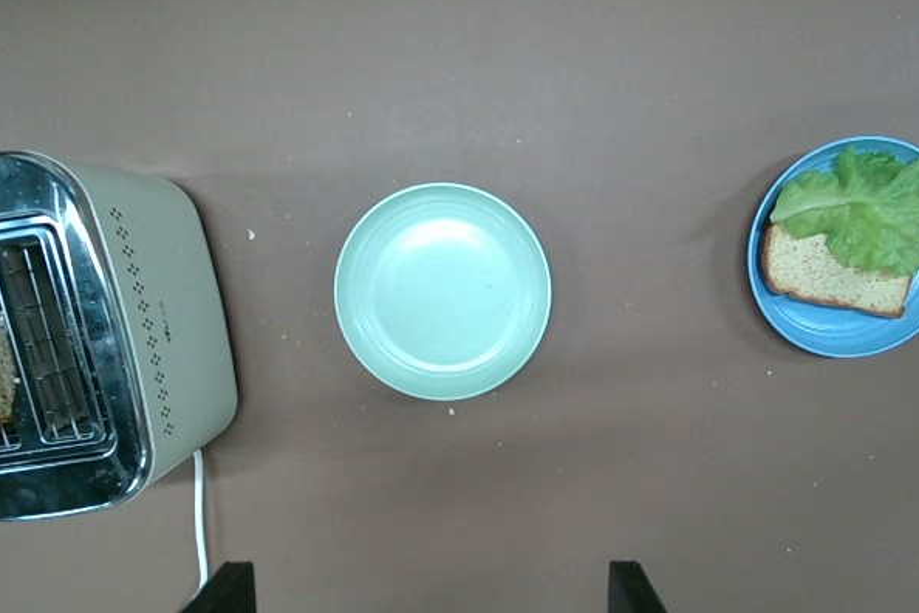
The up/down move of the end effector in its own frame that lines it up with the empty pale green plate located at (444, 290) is 8.0 cm up.
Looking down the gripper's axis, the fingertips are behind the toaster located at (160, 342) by 28.1 cm.
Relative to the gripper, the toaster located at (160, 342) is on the left.
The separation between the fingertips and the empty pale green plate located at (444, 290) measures 41.4 cm.
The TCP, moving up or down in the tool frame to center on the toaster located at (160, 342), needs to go 4.1 cm up.
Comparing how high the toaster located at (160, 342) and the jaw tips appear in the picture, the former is higher.
